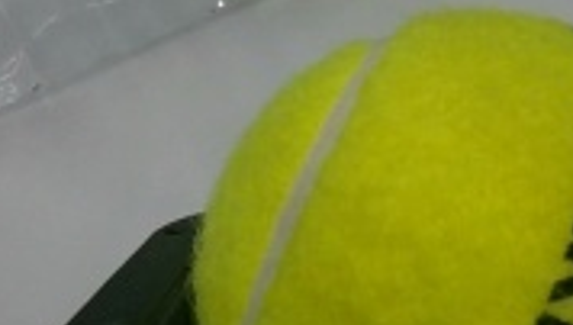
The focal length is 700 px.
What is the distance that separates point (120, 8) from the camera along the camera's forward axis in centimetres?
26.3

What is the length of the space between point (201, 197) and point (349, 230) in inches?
6.61

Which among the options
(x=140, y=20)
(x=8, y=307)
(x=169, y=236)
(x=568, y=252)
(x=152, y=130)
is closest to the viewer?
(x=568, y=252)

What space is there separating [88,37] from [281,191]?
20.8 centimetres

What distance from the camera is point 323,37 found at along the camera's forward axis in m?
0.249

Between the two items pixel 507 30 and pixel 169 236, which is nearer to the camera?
pixel 507 30

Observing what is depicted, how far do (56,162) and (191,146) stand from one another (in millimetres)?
43

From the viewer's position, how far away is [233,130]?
0.236m

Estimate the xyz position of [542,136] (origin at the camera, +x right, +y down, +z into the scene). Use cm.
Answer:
(2.3, -0.2, 6.0)

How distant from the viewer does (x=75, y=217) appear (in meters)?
0.229

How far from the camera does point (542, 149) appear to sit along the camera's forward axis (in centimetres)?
6.0

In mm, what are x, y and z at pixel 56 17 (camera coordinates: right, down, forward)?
(-78, -50, 264)

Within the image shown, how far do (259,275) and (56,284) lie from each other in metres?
0.168

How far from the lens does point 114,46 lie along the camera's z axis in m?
0.256

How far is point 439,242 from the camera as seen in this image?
0.192ft

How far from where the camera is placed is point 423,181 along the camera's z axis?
0.198 feet

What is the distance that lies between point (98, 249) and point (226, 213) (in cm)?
15.9

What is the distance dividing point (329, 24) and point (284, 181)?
0.192m

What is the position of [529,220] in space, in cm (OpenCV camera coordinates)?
(2.1, 0.5, 5.7)

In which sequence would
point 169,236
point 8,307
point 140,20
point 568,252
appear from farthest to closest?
point 140,20 > point 8,307 > point 169,236 > point 568,252

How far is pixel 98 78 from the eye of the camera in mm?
250

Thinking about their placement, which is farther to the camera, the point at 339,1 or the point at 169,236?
the point at 339,1

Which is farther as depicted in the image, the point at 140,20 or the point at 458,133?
the point at 140,20
